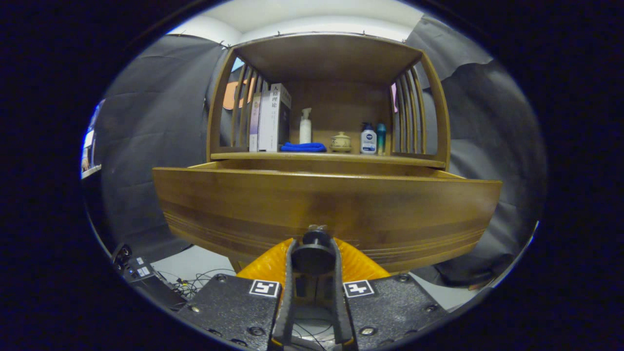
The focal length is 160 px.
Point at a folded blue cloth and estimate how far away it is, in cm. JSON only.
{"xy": [303, 146], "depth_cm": 48.4}
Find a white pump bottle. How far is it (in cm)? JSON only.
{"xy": [305, 126], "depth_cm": 56.5}
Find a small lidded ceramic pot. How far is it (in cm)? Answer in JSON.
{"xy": [340, 142], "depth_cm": 53.3}
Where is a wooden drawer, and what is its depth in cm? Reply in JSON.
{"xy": [326, 204], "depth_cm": 13.8}
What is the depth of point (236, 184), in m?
0.143
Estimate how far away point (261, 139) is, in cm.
48.1
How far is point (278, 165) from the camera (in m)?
0.319
